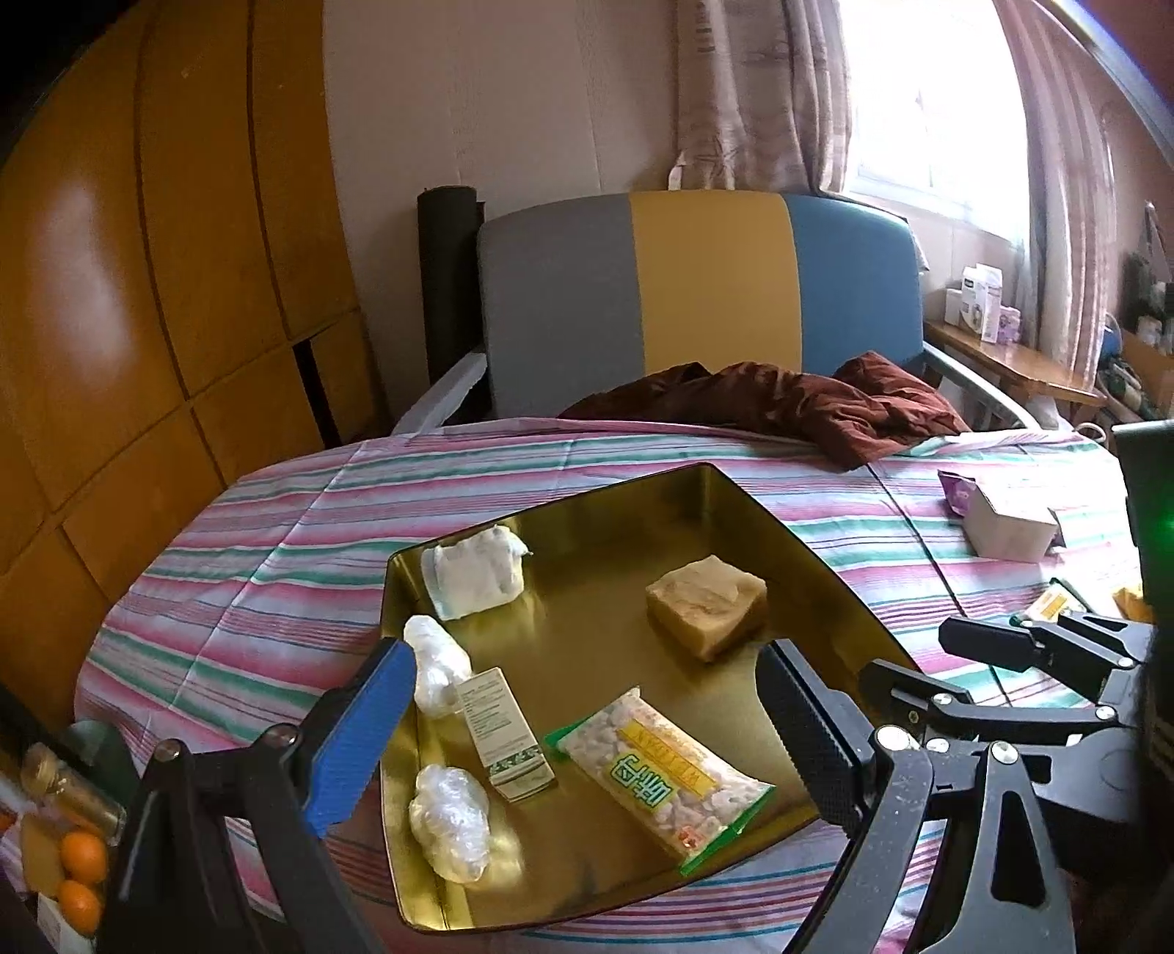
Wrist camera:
Consider two statements: the white packet at (x=478, y=573) is to the right of the snack packet at (x=664, y=778), and the white packet at (x=478, y=573) is to the left of the snack packet at (x=664, y=778). Which statement holds, the second claim or the first claim?
1: the first claim
2: the second claim
Answer: 2
If you cut the photo in half but wanted to keep the part of the brown cloth at (x=793, y=404), which half would you keep, left or right?
1: left
2: right
Answer: 2
